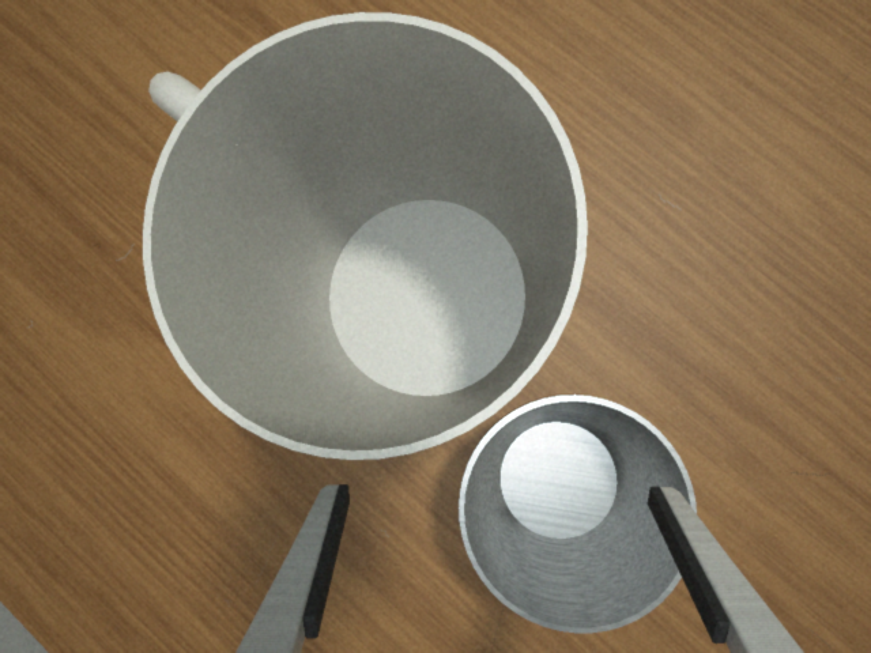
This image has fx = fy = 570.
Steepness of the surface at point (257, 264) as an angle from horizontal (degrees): 88 degrees
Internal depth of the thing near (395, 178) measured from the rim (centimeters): 11.5 cm
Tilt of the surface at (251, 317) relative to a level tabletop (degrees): 89 degrees
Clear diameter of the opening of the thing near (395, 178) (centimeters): 8.8 cm
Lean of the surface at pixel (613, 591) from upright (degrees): 8 degrees
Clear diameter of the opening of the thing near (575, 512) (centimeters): 6.7 cm
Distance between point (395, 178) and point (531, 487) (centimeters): 12.8 cm
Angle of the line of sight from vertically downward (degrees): 7 degrees
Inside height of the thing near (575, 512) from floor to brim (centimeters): 4.9 cm
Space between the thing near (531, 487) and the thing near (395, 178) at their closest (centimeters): 0.9 cm
